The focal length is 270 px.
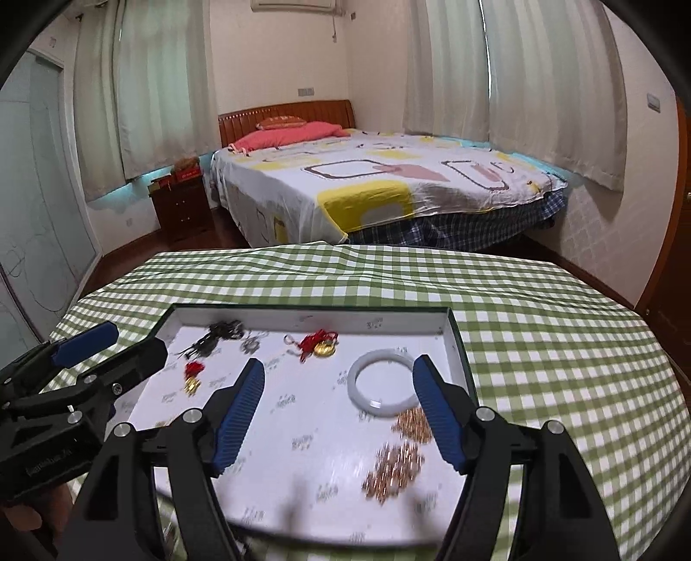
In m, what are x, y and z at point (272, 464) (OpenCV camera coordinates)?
(-0.051, 0.131, 0.172)

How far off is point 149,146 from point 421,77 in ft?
7.250

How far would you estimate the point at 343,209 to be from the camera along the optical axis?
485mm

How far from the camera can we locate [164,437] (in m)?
0.065

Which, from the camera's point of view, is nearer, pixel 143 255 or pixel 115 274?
pixel 115 274

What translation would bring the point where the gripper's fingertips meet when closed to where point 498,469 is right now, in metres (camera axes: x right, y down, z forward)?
(0.042, 0.010, -0.080)

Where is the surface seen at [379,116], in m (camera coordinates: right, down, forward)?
(0.393, -1.680, 2.047)

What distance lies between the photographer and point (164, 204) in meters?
1.653

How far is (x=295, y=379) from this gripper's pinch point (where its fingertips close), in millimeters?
124

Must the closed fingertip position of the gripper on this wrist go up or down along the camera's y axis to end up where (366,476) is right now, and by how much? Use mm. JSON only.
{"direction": "down", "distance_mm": 96}

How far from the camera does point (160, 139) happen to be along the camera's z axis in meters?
1.551

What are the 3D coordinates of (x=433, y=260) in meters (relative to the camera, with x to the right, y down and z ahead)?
(0.163, -0.059, 0.426)

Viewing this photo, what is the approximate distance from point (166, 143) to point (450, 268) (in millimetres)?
2364

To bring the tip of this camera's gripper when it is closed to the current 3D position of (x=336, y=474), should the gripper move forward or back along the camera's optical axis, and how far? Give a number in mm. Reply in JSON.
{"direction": "forward", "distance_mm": 35}

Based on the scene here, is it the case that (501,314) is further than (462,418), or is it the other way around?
(501,314)

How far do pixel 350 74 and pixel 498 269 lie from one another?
2809 mm

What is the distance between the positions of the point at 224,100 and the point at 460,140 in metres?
1.983

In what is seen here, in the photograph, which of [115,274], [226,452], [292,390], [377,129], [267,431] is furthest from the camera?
[377,129]

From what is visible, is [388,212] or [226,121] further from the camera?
[226,121]

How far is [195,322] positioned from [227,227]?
190.3 cm

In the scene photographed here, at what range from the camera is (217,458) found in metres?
0.060

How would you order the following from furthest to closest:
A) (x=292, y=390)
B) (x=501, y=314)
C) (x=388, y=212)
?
(x=388, y=212) → (x=501, y=314) → (x=292, y=390)

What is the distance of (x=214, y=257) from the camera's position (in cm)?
50.4

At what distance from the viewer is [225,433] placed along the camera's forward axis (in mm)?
70

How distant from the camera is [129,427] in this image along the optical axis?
0.060 m

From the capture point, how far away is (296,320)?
0.281m

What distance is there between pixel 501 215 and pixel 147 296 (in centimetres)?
100.4
